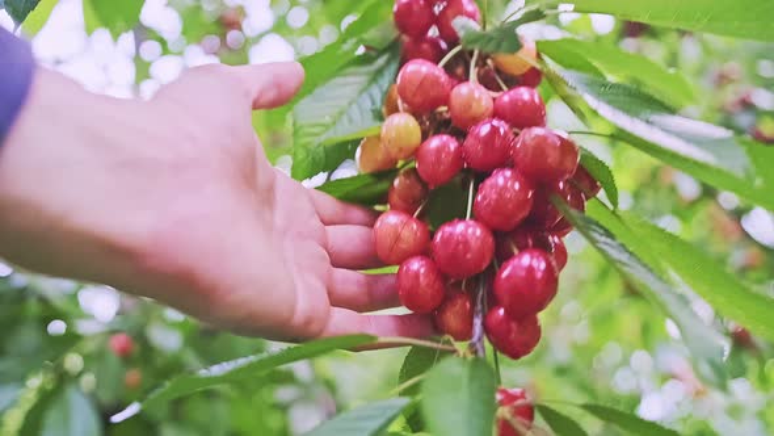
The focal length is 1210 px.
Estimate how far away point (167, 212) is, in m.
0.393
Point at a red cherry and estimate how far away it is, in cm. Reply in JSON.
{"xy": [526, 283], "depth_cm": 41.0}
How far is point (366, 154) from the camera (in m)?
0.484
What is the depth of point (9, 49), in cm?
37.3
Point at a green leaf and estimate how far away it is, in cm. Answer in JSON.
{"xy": [239, 372], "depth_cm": 39.8}
